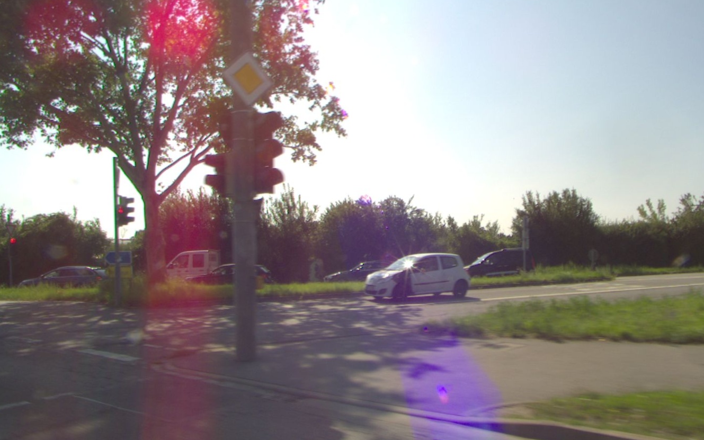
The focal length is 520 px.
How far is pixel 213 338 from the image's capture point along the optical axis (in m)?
9.92

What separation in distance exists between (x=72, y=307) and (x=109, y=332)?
5.67 meters

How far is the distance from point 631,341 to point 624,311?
2.81m

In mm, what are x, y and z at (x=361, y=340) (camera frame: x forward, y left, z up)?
(9320, -176, -2108)

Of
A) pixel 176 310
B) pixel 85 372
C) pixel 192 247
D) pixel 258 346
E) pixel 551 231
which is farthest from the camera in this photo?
pixel 551 231

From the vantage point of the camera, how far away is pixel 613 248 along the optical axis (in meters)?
40.8

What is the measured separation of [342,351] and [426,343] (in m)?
1.57

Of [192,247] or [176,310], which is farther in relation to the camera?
[192,247]

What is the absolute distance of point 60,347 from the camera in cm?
920

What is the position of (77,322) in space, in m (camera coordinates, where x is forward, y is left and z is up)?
(12.44, 6.28, -2.28)

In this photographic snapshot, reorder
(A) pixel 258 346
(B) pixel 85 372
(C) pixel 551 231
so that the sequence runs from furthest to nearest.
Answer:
(C) pixel 551 231
(A) pixel 258 346
(B) pixel 85 372

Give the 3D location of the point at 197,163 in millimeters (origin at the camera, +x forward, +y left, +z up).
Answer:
(22765, 6443, 2222)

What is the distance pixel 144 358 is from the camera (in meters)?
8.06

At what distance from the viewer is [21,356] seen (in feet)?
27.4

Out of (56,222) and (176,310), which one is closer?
(176,310)

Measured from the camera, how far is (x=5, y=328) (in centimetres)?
1156

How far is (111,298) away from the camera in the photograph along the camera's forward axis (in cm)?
1708

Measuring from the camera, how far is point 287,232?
35263 mm

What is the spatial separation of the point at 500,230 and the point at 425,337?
129 feet

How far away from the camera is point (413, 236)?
124 ft

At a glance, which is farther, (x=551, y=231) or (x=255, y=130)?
(x=551, y=231)

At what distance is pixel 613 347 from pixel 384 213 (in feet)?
95.7

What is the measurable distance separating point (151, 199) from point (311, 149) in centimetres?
714
